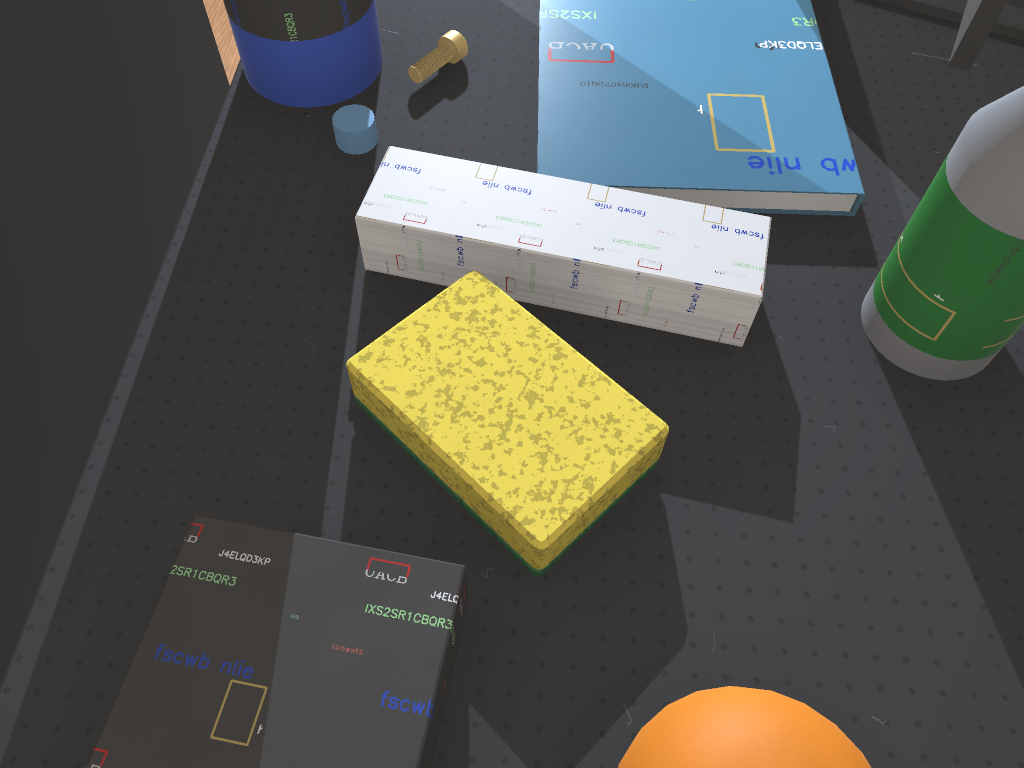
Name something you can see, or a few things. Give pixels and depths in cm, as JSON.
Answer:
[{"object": "cap", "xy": [355, 129], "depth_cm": 42.0}, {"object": "box", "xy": [567, 244], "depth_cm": 35.3}]

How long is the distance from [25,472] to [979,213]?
620 millimetres

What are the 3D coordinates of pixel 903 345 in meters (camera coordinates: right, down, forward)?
(0.165, -0.016, 0.356)

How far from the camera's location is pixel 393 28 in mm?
488

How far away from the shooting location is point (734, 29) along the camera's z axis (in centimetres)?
46.8

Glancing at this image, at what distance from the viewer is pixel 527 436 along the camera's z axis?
1.015 feet

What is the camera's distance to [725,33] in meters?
0.466

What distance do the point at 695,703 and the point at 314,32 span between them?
0.350 meters

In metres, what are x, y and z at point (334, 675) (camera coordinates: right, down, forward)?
(-0.053, 0.088, 0.254)

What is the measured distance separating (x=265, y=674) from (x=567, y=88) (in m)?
0.320

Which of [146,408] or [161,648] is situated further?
[146,408]

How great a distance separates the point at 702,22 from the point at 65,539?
408mm

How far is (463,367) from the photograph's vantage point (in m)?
0.325

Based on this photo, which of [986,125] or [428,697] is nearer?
[428,697]

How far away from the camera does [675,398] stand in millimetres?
354

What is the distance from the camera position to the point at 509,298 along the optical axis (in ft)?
1.130

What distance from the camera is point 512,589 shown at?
30.9 cm

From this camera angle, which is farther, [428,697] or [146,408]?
[146,408]
